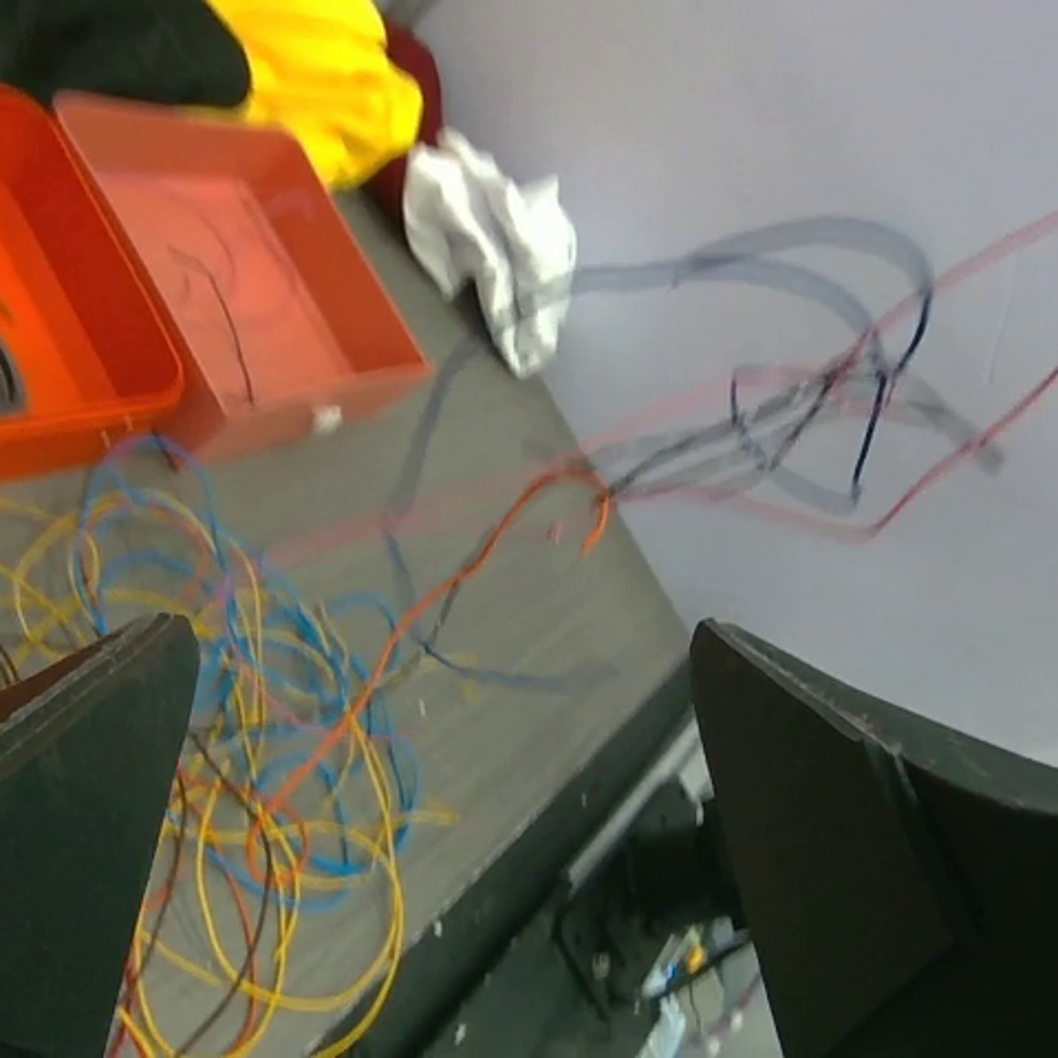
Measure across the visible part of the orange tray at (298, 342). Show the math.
Physical size ≈ 20.7 cm
Edges: (201, 117), (308, 433)
Size in the image = sqrt((308 - 201)^2 + (433 - 117)^2) = 334 px
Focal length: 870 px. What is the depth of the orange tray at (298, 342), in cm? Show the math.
Distance from the camera = focal length * physical size / size in the image = 870 * 20.7 / 334 = 53.9 cm
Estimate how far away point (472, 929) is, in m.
0.490
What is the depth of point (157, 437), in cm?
46.9
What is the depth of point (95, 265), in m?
0.450
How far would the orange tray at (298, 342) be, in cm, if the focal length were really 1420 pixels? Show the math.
Distance from the camera = focal length * physical size / size in the image = 1420 * 20.7 / 334 = 88.0 cm
